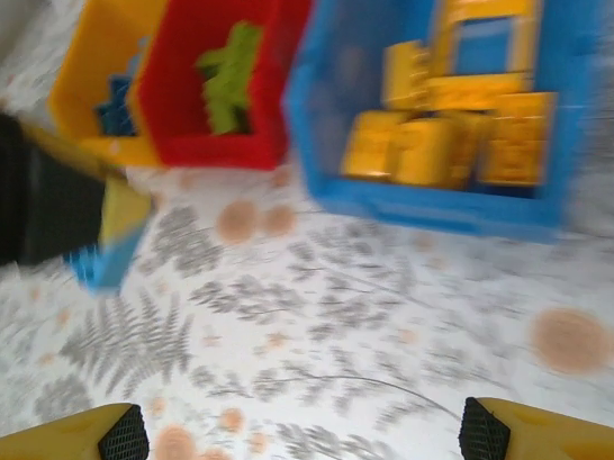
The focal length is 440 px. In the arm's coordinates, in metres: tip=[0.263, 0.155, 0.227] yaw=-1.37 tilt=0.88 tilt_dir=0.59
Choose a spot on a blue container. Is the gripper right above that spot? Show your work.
Blue container: pixel (358, 18)
Going straight down, the gripper lands at: (442, 416)
Gap right in the image: about -0.011 m
Gap up in the image: about 0.248 m
Image right, in the arm's axes = (cos(yaw), sin(yaw)) = (cos(-1.37), sin(-1.37)) = (0.199, -0.980)
Image up, in the arm's axes = (-sin(yaw), cos(yaw)) = (0.980, 0.199)
Move = gap right * image right + gap up * image up = -0.011 * (0.199, -0.980) + 0.248 * (0.980, 0.199) = (0.241, 0.060) m
Target = tip + move = (0.263, 0.155) + (0.241, 0.060) = (0.504, 0.215) m
Length of the move = sqrt(0.241^2 + 0.060^2) = 0.248 m
Lined up (within 0.02 m)? 0.248 >= 0.02, so no
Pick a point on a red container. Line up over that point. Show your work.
Red container: pixel (200, 17)
Going straight down, the gripper lands at: (442, 416)
Gap right in the image: about -0.164 m
Gap up in the image: about 0.352 m
Image right, in the arm's axes = (cos(yaw), sin(yaw)) = (cos(-1.37), sin(-1.37)) = (0.199, -0.980)
Image up, in the arm's axes = (-sin(yaw), cos(yaw)) = (0.980, 0.199)
Move = gap right * image right + gap up * image up = -0.164 * (0.199, -0.980) + 0.352 * (0.980, 0.199) = (0.312, 0.231) m
Target = tip + move = (0.263, 0.155) + (0.312, 0.231) = (0.575, 0.386) m
Length of the move = sqrt(0.312^2 + 0.231^2) = 0.388 m
Lined up before the move (within 0.02 m)? 0.388 >= 0.02, so no
